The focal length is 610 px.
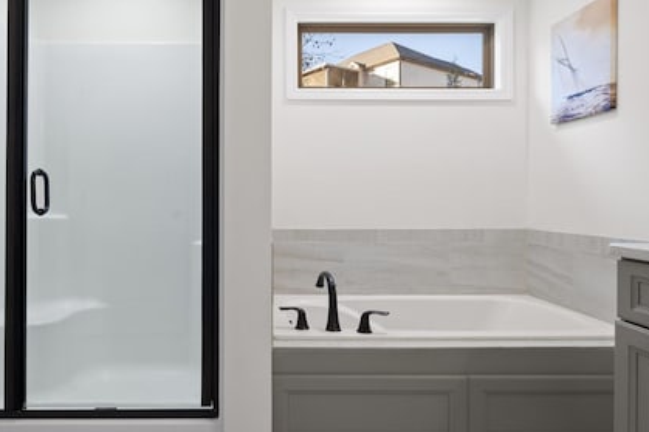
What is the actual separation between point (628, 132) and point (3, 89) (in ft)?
8.30

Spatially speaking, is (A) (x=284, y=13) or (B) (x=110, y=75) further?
(A) (x=284, y=13)

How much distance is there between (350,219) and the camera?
3.41 metres

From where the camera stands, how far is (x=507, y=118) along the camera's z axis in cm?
350

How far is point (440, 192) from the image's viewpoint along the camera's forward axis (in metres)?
3.46

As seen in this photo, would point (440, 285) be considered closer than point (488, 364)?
No

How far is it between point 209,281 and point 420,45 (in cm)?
196

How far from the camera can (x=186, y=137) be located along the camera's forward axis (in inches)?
91.6

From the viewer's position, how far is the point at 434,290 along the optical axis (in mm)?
3445

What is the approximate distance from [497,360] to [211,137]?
4.54ft

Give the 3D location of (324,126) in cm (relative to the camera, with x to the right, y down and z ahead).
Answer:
(0, -50, 337)

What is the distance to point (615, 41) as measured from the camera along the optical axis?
272 cm

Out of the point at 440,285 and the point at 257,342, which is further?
the point at 440,285

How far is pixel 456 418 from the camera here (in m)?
2.39

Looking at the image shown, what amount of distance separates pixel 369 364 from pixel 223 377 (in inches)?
21.9

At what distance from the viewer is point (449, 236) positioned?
3.46 m

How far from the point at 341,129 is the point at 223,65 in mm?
1275

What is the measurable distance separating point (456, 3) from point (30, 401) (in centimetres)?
291

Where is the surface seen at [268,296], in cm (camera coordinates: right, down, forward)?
(-20, 29, 221)

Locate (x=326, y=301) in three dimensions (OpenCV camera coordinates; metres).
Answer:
(0.00, 0.44, 3.22)

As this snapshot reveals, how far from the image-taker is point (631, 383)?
167cm
